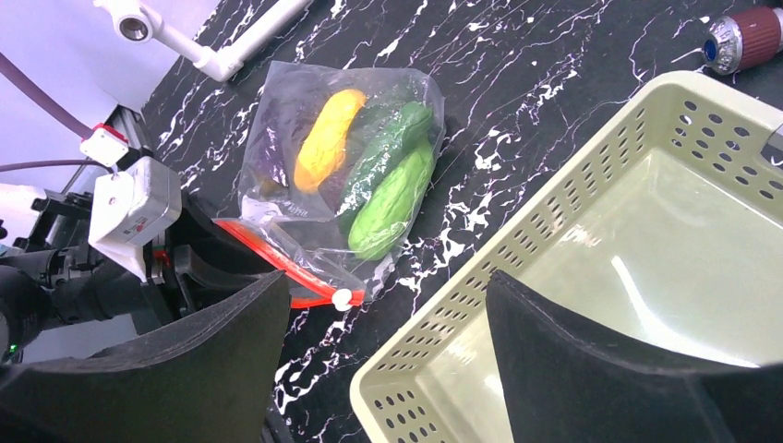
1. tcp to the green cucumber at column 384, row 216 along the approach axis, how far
The green cucumber at column 384, row 216 is 15.1 cm ahead.
